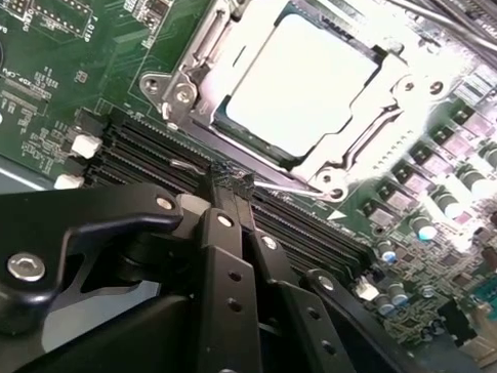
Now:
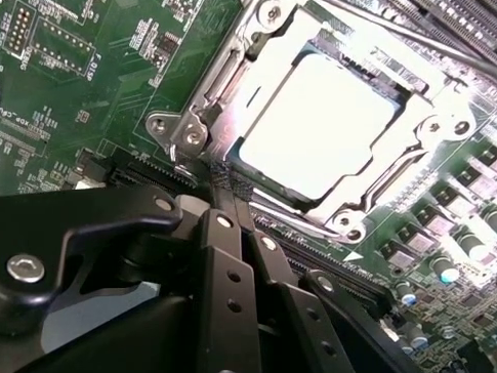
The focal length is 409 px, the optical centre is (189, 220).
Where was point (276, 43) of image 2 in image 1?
[258, 4]
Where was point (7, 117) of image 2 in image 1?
[11, 77]
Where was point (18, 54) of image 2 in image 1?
[21, 16]
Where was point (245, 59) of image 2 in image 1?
[230, 20]
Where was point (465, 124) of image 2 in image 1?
[440, 85]
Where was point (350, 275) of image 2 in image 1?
[334, 233]
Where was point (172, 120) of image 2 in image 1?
[164, 80]
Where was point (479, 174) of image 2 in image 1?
[452, 133]
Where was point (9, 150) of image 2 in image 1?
[13, 109]
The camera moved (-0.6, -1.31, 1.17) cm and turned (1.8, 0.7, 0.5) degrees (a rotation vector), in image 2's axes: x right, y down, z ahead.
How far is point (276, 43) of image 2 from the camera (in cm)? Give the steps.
Match in image 1: (258, 4)
Lens distortion: small
With the camera's turn undone = (258, 4) rotated by (-1.8, -0.7, -0.5) degrees = (250, 20)
Shift in x = 250 − 276 = -26 px
Pixels from centre = 250 − 189 = 61 px
Depth = (focal length × move right − pixels from centre × move ahead) ÷ shift = (409 × (-0.6) − 61 × 1.17) ÷ (-26) = (-245.4 − 71.37) ÷ (-26) = -316.77 ÷ (-26) = 12.2 cm
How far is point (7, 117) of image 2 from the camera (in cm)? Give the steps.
Match in image 1: (11, 77)
Lens distortion: small
With the camera's turn undone = (11, 77) rotated by (-1.8, -0.7, -0.5) degrees = (6, 92)
Shift in y = 92 − 117 = -25 px
Pixels from centre = 92 − 220 = -128 px
Depth = (focal length × move down − pixels from centre × move ahead) ÷ shift = (409 × (-1.31) − (-128) × 1.17) ÷ (-25) = (-535.79 − (-149.76)) ÷ (-25) = -386.03 ÷ (-25) = 15.4 cm
